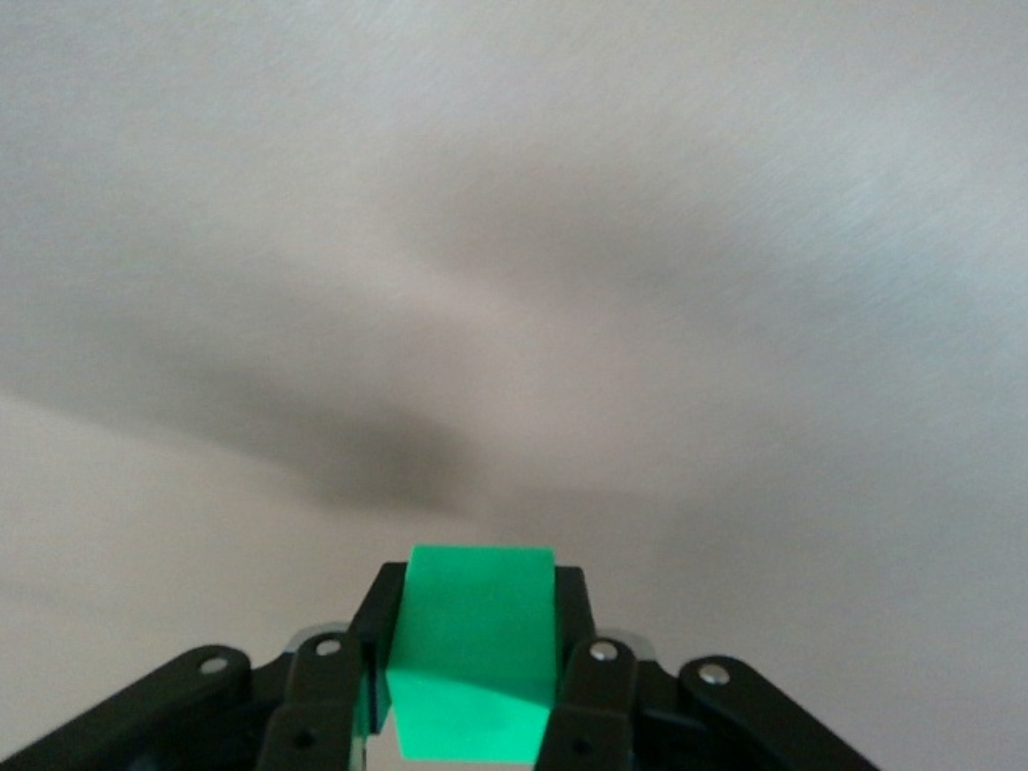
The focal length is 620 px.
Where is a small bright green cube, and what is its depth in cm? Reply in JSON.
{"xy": [473, 657], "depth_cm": 12.6}
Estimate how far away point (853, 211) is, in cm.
16.6
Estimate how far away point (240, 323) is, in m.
0.188
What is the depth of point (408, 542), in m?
0.219
